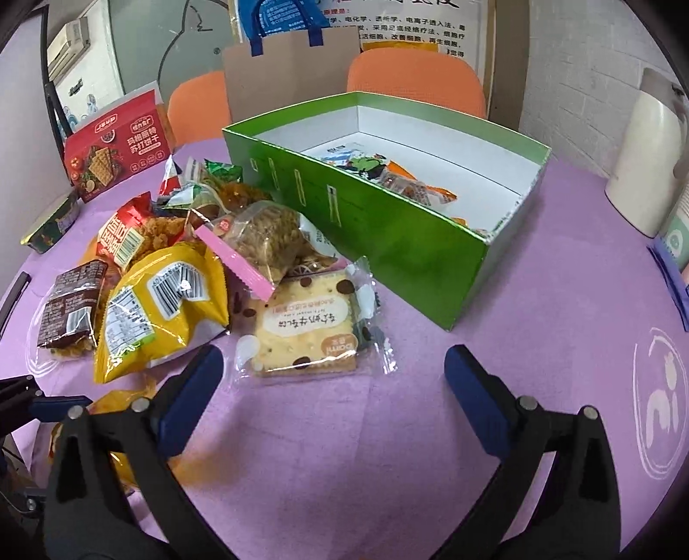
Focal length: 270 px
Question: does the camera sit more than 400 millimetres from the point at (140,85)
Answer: Yes

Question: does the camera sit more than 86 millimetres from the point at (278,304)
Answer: Yes

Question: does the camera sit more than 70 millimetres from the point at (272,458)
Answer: Yes

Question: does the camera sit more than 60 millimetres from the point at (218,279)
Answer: Yes

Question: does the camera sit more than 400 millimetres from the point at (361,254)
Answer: No

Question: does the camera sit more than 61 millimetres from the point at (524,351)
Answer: Yes

